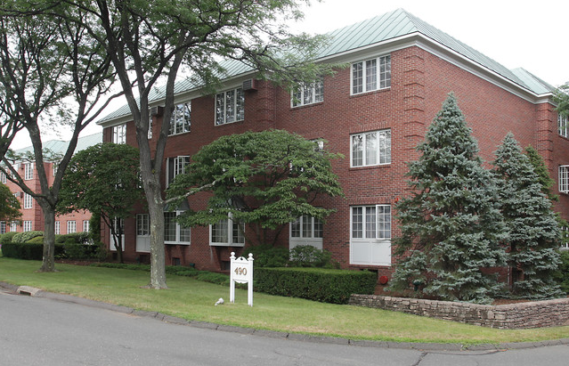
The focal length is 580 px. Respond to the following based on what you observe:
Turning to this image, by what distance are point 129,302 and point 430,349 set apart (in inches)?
287

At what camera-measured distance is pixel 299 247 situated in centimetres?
2016

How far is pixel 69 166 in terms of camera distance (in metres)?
28.9

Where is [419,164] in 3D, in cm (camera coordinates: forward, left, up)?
(1648, -389, 53)

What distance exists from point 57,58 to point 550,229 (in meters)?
20.4

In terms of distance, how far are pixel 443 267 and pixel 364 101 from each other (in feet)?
23.7

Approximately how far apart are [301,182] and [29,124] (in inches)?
494

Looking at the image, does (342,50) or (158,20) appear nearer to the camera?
(158,20)

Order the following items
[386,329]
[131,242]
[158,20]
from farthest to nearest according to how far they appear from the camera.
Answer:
[131,242], [158,20], [386,329]

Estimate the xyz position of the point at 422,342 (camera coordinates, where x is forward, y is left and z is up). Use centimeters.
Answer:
(1092, -260, -299)

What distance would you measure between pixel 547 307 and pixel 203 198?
53.6 feet

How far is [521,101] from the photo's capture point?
24.7m

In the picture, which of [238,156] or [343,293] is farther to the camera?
[238,156]

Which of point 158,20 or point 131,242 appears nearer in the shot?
point 158,20

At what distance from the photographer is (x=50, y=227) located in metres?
24.1

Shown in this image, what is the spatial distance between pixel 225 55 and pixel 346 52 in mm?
4485

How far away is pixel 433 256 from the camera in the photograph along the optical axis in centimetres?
1590

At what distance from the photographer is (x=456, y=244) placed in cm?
1559

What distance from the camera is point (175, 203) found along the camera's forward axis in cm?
2124

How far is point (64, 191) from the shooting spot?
28.1m

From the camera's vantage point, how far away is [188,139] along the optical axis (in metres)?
28.5

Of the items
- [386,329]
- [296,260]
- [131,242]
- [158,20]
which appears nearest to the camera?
[386,329]

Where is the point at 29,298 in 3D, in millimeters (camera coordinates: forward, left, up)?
(15230, 6233, -2838)
